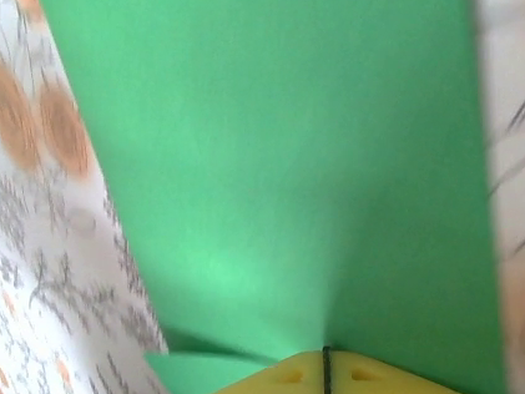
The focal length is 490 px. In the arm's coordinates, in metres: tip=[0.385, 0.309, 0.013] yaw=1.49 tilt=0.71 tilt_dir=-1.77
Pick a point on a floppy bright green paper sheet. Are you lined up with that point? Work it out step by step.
Floppy bright green paper sheet: at (266, 45)
Spot straight below the gripper: (333, 368)
Error right in the picture ≈ -0.012 m
Error up in the picture ≈ 0.059 m
Picture right, in the arm's axes = (cos(yaw), sin(yaw)) = (cos(1.49), sin(1.49)) = (0.081, 0.997)
Picture up, in the arm's axes = (-sin(yaw), cos(yaw)) = (-0.997, 0.081)
Move = error right * picture right + error up * picture up = -0.012 * (0.081, 0.997) + 0.059 * (-0.997, 0.081) = (-0.060, -0.007) m
Goal = tip + move = (0.385, 0.309) + (-0.060, -0.007) = (0.325, 0.302) m
Distance to move = sqrt((-0.060)^2 + (-0.007)^2) = 0.060 m
Lined up (within 0.02 m)? 0.060 >= 0.02, so no
